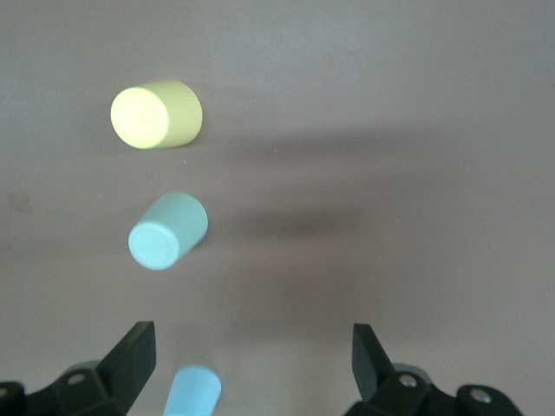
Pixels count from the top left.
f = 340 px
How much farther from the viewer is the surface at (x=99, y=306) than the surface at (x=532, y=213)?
8.9 centimetres

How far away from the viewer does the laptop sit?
The camera can't see the laptop from here.

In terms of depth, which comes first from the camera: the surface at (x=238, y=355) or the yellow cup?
The yellow cup

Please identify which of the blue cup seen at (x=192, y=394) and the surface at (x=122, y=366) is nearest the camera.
The surface at (x=122, y=366)

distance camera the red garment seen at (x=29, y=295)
No red garment in view, so I can't say.

